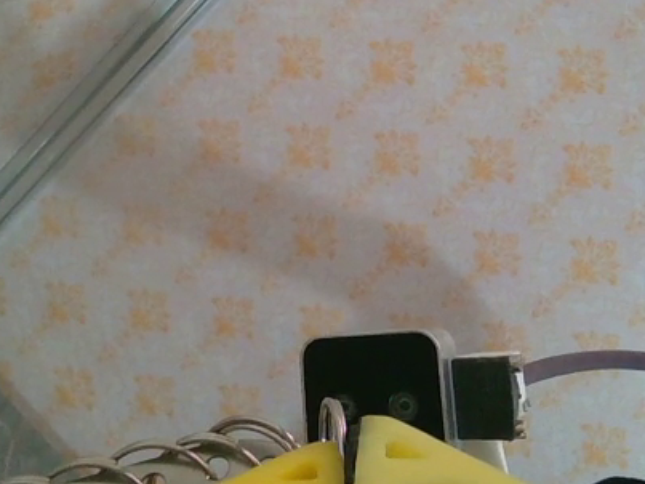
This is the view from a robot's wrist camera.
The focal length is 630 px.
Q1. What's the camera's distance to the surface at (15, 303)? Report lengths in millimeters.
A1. It's roughly 712 mm from the lens.

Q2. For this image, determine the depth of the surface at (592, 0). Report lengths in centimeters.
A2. Estimated at 60 cm.

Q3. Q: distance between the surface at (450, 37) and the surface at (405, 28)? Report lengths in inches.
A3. Close to 2 in.

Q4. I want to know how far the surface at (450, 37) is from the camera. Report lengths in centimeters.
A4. That's 63 cm.

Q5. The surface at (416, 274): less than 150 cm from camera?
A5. yes

